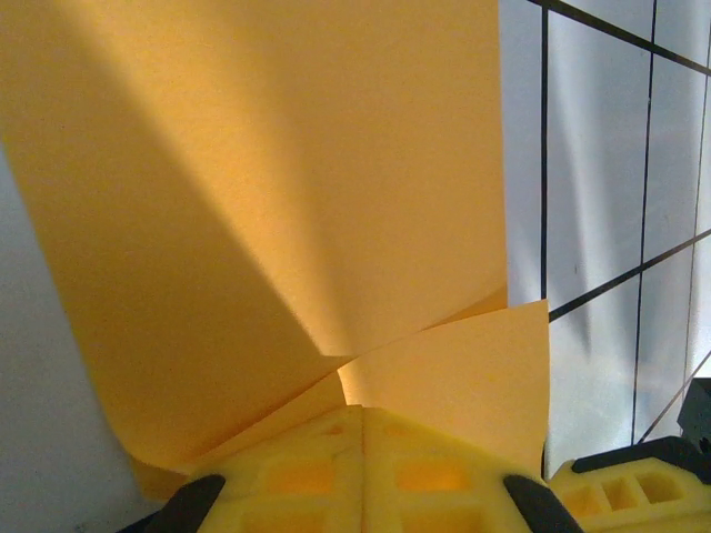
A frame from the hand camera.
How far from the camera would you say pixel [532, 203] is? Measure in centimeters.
roughly 13.7 centimeters
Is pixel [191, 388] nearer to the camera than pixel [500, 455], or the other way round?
pixel [191, 388]
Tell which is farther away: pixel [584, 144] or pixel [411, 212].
pixel [584, 144]
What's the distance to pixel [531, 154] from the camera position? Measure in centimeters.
roughly 13.3 centimeters
